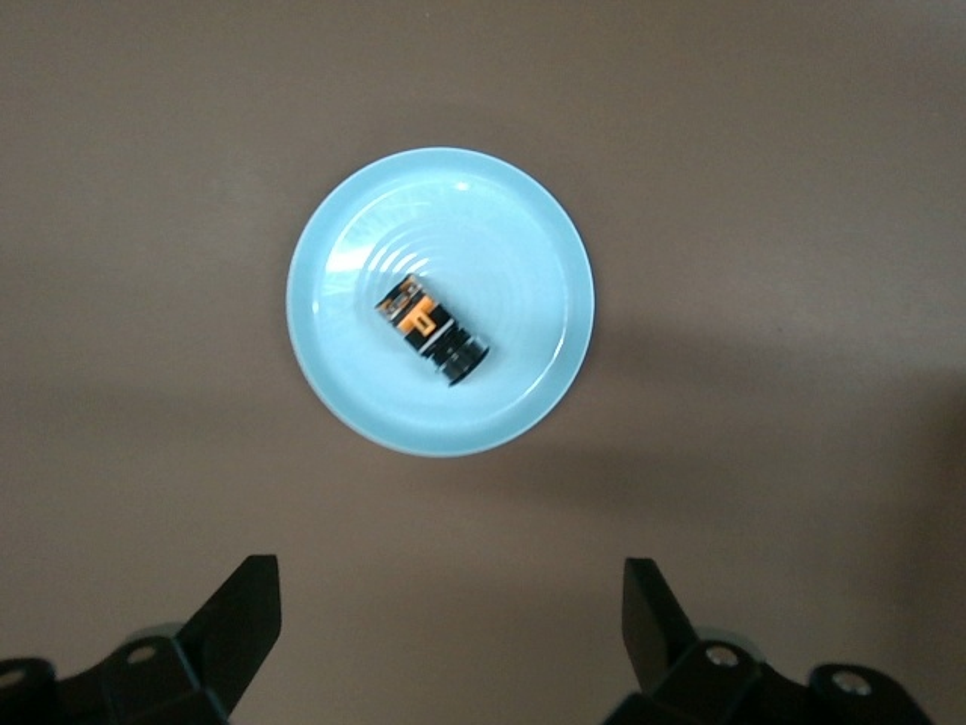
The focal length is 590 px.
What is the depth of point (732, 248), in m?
0.372
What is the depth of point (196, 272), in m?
0.368
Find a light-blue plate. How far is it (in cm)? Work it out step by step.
Pixel: (455, 218)
Edge pixels: (440, 148), (440, 455)
Size in pixels = 455 - 148 = 307 px
Physical size ~ 18.6 cm
Distance = focal length * physical size / size in pixels = 590 * 18.6 / 307 = 35.7 cm
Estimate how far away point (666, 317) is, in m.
0.377
